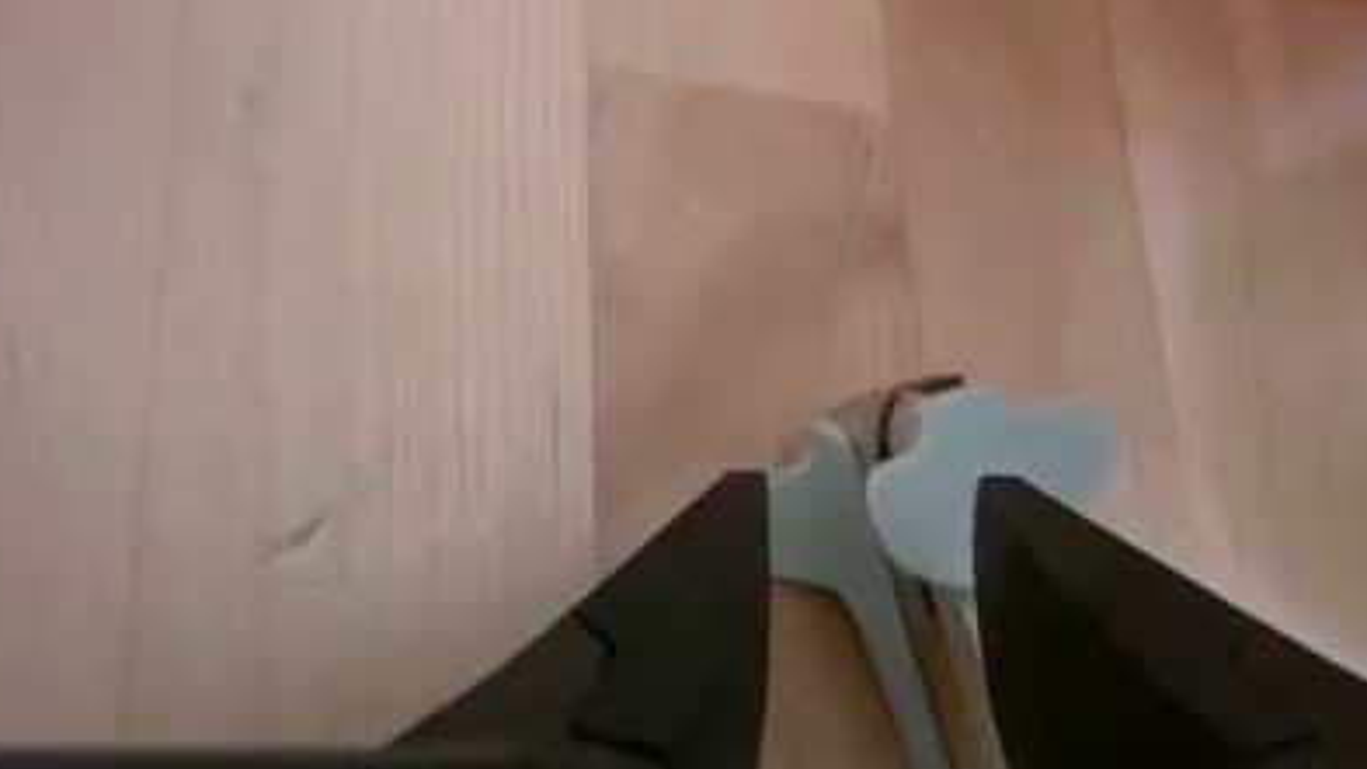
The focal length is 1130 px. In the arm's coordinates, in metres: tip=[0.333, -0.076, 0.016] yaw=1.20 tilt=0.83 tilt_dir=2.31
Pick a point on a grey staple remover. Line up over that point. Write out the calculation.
Grey staple remover: pixel (895, 485)
Going straight down, the gripper lands at: (744, 576)
Gap right in the image ≈ 0.007 m
Gap up in the image ≈ 0.007 m
Image right, in the arm's axes = (cos(yaw), sin(yaw)) = (cos(1.20), sin(1.20)) = (0.362, 0.932)
Image up, in the arm's axes = (-sin(yaw), cos(yaw)) = (-0.932, 0.362)
Move = gap right × image right + gap up × image up = 0.007 × (0.362, 0.932) + 0.007 × (-0.932, 0.362) = (-0.004, 0.009) m
Goal = tip + move = (0.333, -0.076) + (-0.004, 0.009) = (0.329, -0.067) m
Length of the move = √((-0.004)² + 0.009²) = 0.010 m
Already lined up (within 0.02 m)? 0.010 < 0.02, so yes
